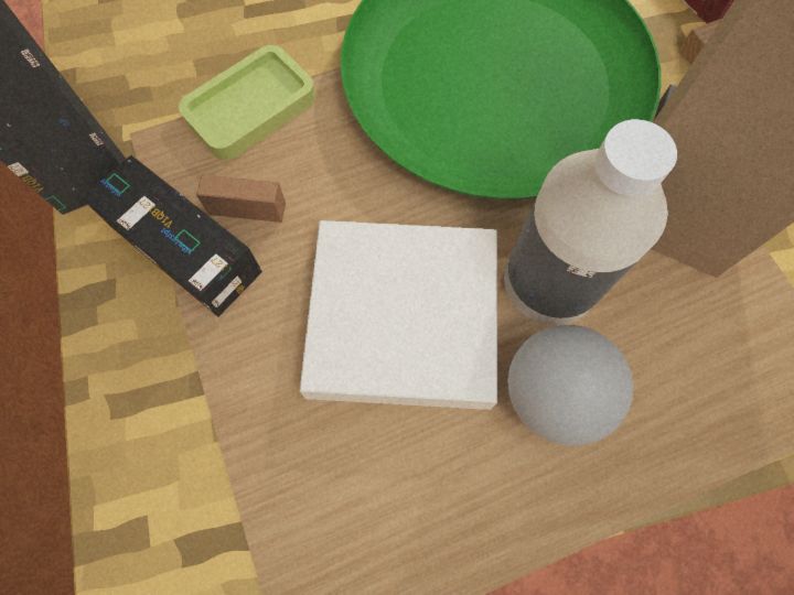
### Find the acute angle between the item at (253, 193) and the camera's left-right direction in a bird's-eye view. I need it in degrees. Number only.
7

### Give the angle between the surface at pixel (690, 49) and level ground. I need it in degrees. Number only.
90

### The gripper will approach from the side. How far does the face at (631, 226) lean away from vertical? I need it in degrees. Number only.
32

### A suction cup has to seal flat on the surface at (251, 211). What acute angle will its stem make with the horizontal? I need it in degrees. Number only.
0

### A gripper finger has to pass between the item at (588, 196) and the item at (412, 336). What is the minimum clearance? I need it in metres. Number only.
0.01

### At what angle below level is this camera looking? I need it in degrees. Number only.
70

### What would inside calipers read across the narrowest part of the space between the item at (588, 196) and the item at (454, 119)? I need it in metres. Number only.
0.02

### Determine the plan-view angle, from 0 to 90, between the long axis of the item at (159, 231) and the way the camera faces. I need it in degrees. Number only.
51

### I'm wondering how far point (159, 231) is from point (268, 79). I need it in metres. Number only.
0.15

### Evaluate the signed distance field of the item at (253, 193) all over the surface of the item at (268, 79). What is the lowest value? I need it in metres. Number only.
0.03

